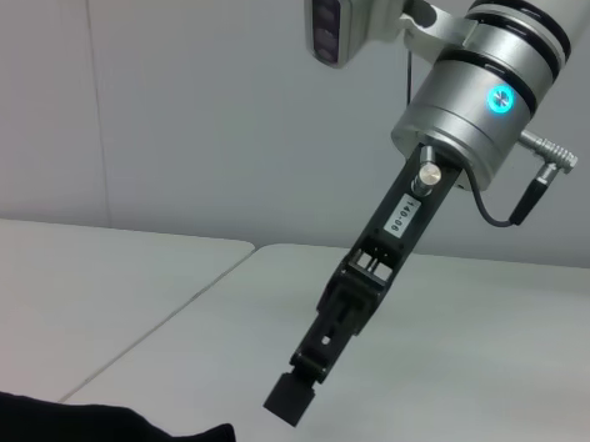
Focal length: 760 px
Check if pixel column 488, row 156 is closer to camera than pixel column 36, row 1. yes
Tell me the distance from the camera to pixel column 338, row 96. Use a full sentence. The image puts pixel column 338, row 96 at a depth of 833 mm.
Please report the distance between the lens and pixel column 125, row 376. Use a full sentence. Seen from the camera, pixel column 125, row 376 lies at a depth of 570 mm.
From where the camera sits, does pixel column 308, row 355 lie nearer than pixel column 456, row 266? yes
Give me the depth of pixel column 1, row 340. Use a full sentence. As far as I can tell, pixel column 1, row 340 is 635 mm from the camera.
